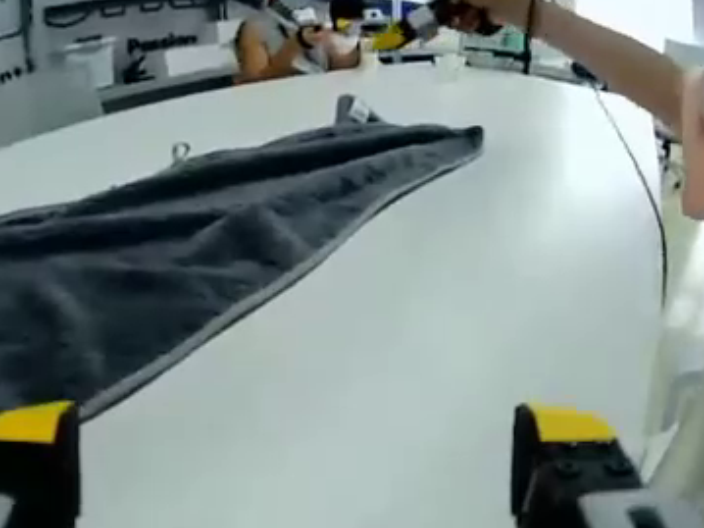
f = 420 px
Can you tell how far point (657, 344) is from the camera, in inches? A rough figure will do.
Around 10 inches.
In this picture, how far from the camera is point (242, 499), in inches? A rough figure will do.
Close to 6 inches.
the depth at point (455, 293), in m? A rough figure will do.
Around 0.31 meters.
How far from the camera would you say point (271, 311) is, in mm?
It's about 284 millimeters away.
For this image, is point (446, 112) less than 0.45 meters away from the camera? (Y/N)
N.
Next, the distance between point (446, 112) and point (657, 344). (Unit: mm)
It's about 751 millimeters.
